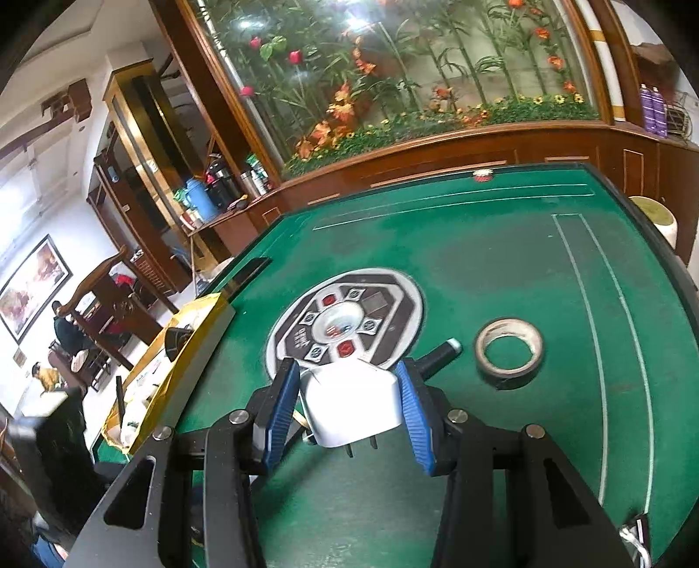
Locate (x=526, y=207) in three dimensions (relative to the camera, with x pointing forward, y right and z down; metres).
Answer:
(0.322, 0.266, -0.129)

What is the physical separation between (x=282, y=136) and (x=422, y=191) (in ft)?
3.90

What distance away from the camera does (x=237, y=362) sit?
0.32 m

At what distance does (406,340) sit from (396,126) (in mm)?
1192

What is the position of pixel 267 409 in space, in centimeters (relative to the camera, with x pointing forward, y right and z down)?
(8.0, -2.7, 3.8)

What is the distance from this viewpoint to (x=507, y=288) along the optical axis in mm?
234

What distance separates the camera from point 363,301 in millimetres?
313

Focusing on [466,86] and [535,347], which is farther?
[466,86]

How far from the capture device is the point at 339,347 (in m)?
0.27

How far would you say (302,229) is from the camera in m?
0.60

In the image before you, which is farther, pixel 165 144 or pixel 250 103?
pixel 165 144

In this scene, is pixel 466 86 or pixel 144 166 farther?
pixel 144 166

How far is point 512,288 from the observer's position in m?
0.23

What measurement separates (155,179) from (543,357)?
2607 mm

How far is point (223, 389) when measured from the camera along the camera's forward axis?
290 mm

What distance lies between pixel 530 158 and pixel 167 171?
97.69 inches

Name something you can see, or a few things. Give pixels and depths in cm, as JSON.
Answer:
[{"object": "round control panel", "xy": [345, 323], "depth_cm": 29.5}, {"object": "white plug adapter", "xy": [352, 404], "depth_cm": 9.8}, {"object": "felt", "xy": [466, 422], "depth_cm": 7.1}, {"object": "yellow-edged box", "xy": [197, 345], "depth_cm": 33.0}]

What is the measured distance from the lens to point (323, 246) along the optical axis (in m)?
0.48
